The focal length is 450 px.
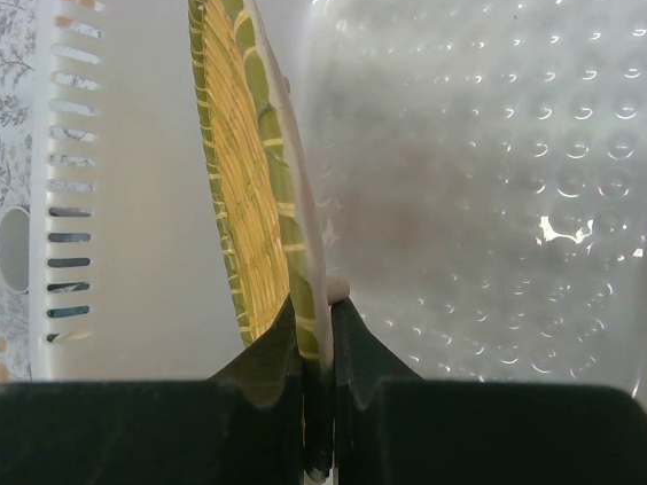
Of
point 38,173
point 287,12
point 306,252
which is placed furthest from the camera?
point 287,12

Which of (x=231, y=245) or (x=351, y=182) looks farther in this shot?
(x=351, y=182)

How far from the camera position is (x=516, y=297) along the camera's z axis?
23.4 cm

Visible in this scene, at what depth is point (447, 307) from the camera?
25.4 centimetres

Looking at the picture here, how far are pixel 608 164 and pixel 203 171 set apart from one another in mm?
210

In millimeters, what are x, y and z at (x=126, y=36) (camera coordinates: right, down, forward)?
(-94, -99, 215)

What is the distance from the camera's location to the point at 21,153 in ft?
1.68

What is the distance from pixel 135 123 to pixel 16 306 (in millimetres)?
430

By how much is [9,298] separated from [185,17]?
1.546ft

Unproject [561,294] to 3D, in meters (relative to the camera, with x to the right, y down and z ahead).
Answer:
(0.119, 0.026, 0.223)

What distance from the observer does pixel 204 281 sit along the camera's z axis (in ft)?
0.88

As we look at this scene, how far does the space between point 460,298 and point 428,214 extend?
0.05 metres

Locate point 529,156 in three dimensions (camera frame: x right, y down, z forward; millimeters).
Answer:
(105, -44, 229)

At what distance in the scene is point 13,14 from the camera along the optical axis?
1.677 feet

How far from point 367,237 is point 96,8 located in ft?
0.60

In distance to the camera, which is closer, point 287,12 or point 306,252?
point 306,252

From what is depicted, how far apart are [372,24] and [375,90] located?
0.130ft

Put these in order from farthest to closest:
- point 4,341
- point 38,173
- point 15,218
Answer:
point 4,341 > point 15,218 > point 38,173

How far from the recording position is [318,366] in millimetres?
93

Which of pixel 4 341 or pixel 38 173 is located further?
pixel 4 341

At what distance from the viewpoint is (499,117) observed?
0.774 ft

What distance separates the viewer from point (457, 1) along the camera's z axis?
9.64 inches

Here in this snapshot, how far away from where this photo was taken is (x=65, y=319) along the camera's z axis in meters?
0.21
